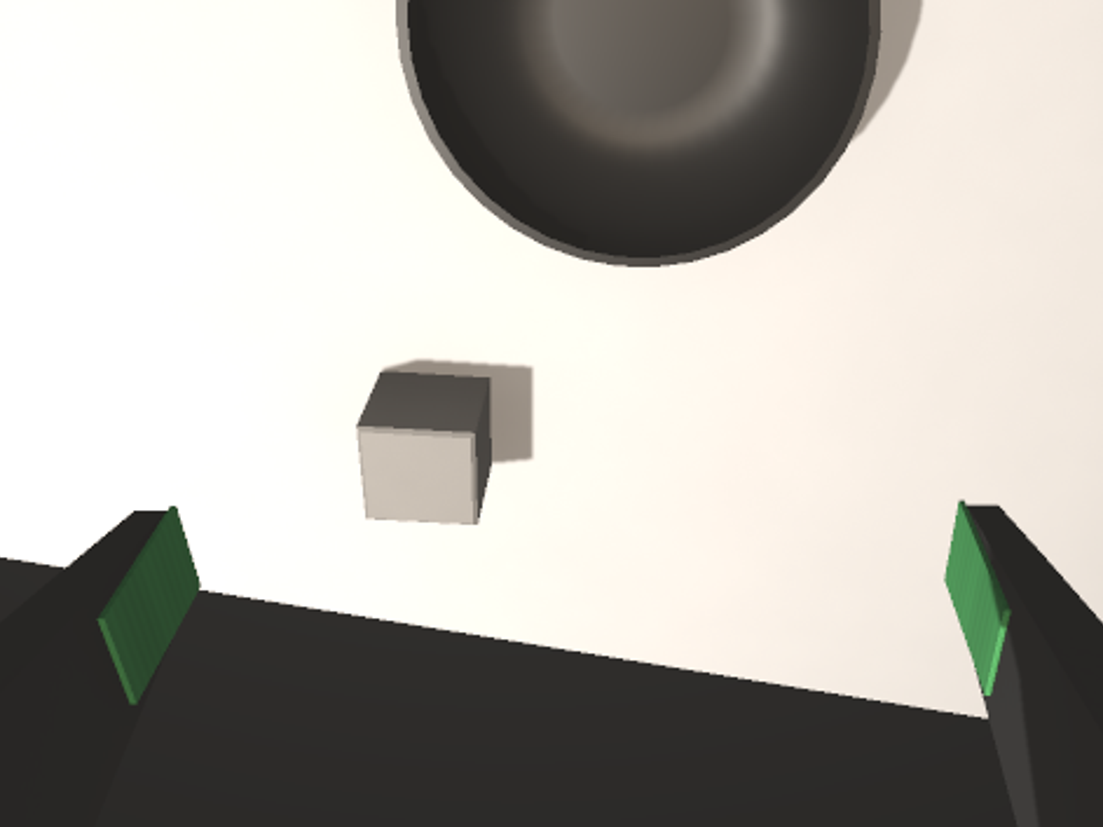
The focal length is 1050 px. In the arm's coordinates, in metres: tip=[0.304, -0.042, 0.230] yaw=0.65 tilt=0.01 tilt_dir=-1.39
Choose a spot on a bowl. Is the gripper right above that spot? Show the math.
Bowl: at (640, 113)
Spot straight below the gripper: (623, 79)
Error right in the picture ≈ 0.005 m
Error up in the picture ≈ -0.010 m
Picture right, in the arm's axes = (cos(yaw), sin(yaw)) = (cos(0.65), sin(0.65)) = (0.796, 0.605)
Picture up, in the arm's axes = (-sin(yaw), cos(yaw)) = (-0.605, 0.796)
Move = error right × picture right + error up × picture up = 0.005 × (0.796, 0.605) + (-0.010) × (-0.605, 0.796) = (0.010, -0.005) m
Target = tip + move = (0.304, -0.042) + (0.010, -0.005) = (0.314, -0.047) m
Distance to move = √(0.010² + (-0.005)²) = 0.011 m
Lined up (within 0.02 m)? 0.011 < 0.02, so yes
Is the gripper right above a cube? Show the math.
Cube: at (425, 448)
Spot straight below the gripper: (623, 79)
Error right in the picture ≈ -0.065 m
Error up in the picture ≈ -0.108 m
Picture right, in the arm's axes = (cos(yaw), sin(yaw)) = (cos(0.65), sin(0.65)) = (0.796, 0.605)
Picture up, in the arm's axes = (-sin(yaw), cos(yaw)) = (-0.605, 0.796)
Move = error right × picture right + error up × picture up = -0.065 × (0.796, 0.605) + (-0.108) × (-0.605, 0.796) = (0.014, -0.125) m
Target = tip + move = (0.304, -0.042) + (0.014, -0.125) = (0.318, -0.167) m
Distance to move = √(0.014² + (-0.125)²) = 0.126 m
Lined up (within 0.02 m)? 0.126 ≥ 0.02, so no
